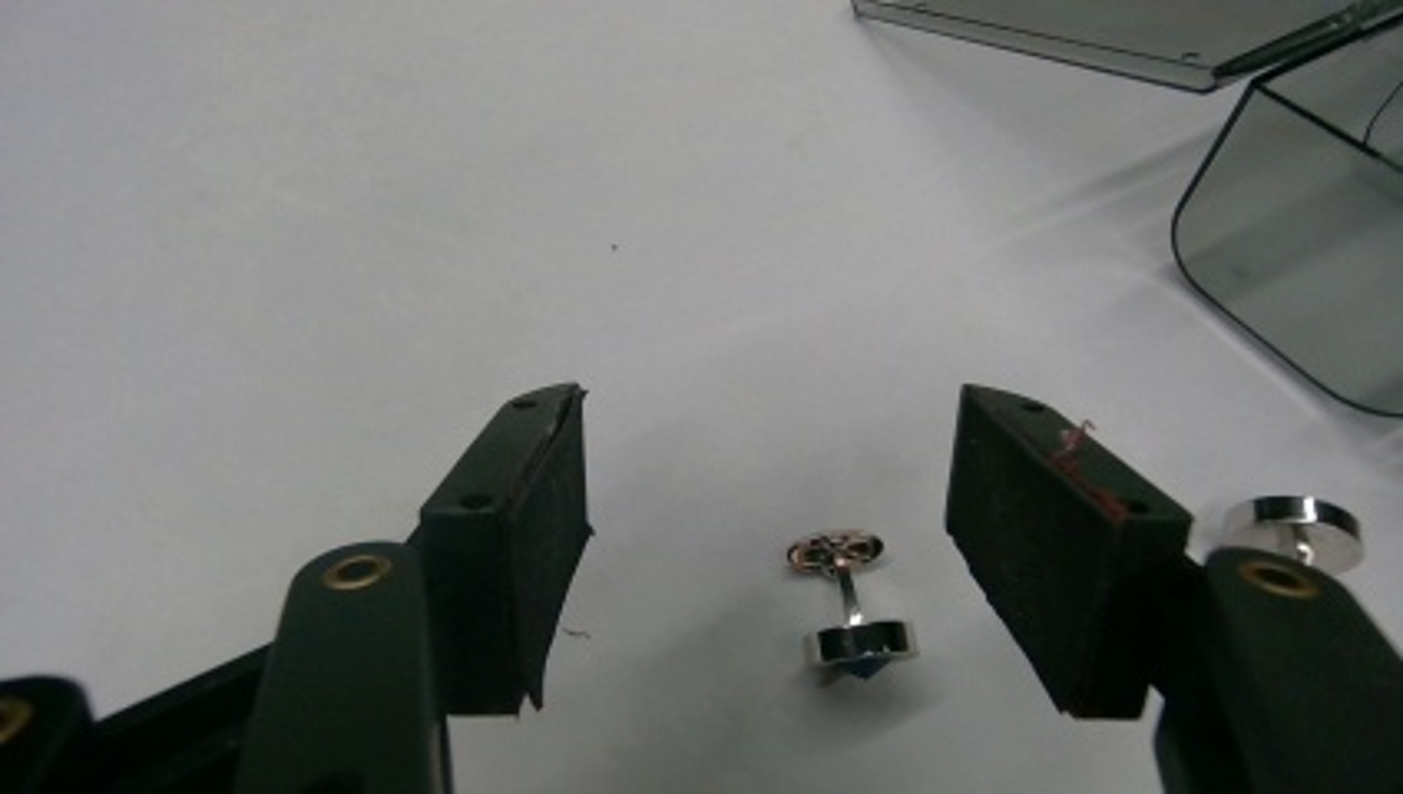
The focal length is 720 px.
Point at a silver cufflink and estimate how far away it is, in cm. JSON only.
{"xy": [858, 646], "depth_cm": 11.4}
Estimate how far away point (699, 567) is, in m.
0.14
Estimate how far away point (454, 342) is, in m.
0.17
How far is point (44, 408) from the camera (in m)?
0.17
